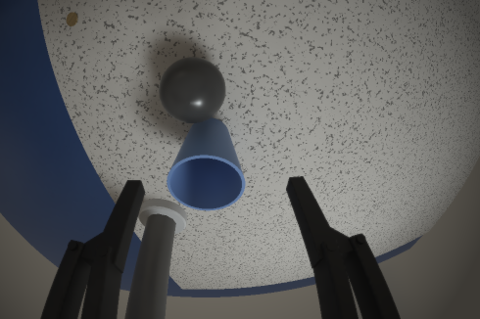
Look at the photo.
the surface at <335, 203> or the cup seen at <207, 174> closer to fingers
the cup seen at <207, 174>
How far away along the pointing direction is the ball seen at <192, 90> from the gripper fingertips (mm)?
90 mm
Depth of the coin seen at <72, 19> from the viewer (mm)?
172 mm
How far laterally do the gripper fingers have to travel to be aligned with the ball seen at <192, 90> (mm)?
left: 18 mm
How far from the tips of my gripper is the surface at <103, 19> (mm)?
223 mm
